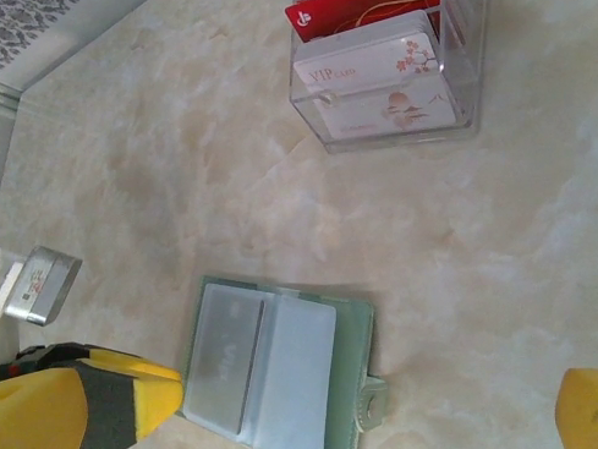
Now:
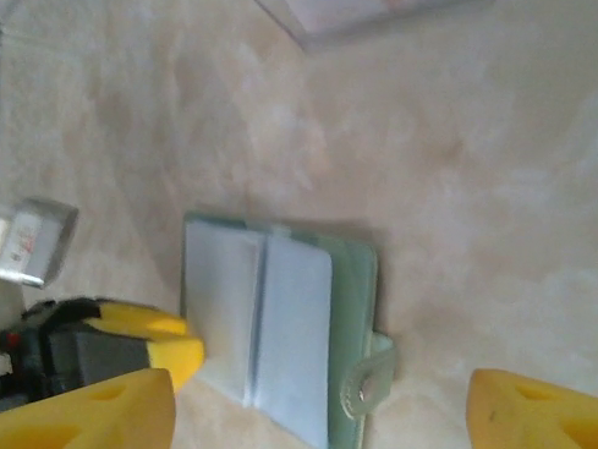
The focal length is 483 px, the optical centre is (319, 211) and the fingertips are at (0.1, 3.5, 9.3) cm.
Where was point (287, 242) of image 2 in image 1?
[296, 301]
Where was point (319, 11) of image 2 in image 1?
[345, 124]
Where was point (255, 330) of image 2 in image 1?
[259, 376]
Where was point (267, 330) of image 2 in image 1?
[270, 375]
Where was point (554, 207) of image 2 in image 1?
[519, 282]
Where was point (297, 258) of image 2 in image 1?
[304, 313]
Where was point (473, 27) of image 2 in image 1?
[463, 150]
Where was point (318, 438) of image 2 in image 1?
out of view
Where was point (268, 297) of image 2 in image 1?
[274, 346]
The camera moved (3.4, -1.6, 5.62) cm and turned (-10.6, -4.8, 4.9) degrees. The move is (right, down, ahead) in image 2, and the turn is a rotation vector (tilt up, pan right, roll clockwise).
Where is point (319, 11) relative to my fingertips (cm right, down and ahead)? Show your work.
Same point in image 1: (345, 124)
Lens distortion: small
Without the rotation = (345, 124) rotated by (10.6, 4.8, -4.9) degrees = (376, 23)
Shift in x = 376 - 319 = 57 px
Pixels from centre = 376 - 319 = 57 px
Depth = (focal length × move right - pixels from centre × move ahead) / shift = (483 × 3.4 - 57 × 5.62) / 57 = (1642.2 - 320.34) / 57 = 1321.86 / 57 = 23.2 cm
Right of the camera = (x - centre x) × depth / focal length = (319 - 319) × 23.2 / 483 = 0.0 cm
Down from the camera = (y - centre y) × depth / focal length = (11 - 211) × 23.2 / 483 = -9.6 cm
From the fingertips = (right, down, depth) - fingertips = (0.0, -9.6, 23.2) - (0.1, 3.5, 9.3) = (-0.1, -13.1, 13.9) cm
Between the fingers? no
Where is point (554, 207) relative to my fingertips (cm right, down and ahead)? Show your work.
Same point in image 1: (519, 282)
Lens distortion: small
Without the rotation = (519, 282) rotated by (10.6, 4.8, -4.9) degrees = (568, 174)
Shift in y = 174 - 207 = -33 px
Pixels from centre = 174 - 211 = -37 px
Depth = (focal length × move down - pixels from centre × move ahead) / shift = (483 × (-1.6) - (-37) × 5.62) / (-33) = (-772.8 - (-207.94)) / (-33) = -564.86 / (-33) = 17.1 cm
Right of the camera = (x - centre x) × depth / focal length = (554 - 319) × 17.1 / 483 = 8.3 cm
Down from the camera = (y - centre y) × depth / focal length = (207 - 211) × 17.1 / 483 = -0.1 cm
From the fingertips = (right, down, depth) - fingertips = (8.3, -0.1, 17.1) - (0.1, 3.5, 9.3) = (8.2, -3.6, 7.8) cm
Between the fingers? no
